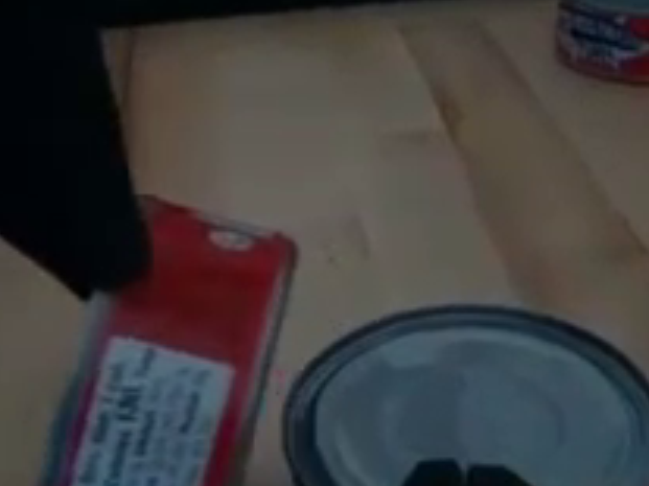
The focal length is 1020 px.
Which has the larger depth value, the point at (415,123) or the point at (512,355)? The point at (415,123)
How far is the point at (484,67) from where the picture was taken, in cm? About 49.2cm
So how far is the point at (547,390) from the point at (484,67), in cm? About 28.3cm
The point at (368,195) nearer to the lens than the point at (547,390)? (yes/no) No
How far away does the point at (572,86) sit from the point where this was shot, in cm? About 46.8cm
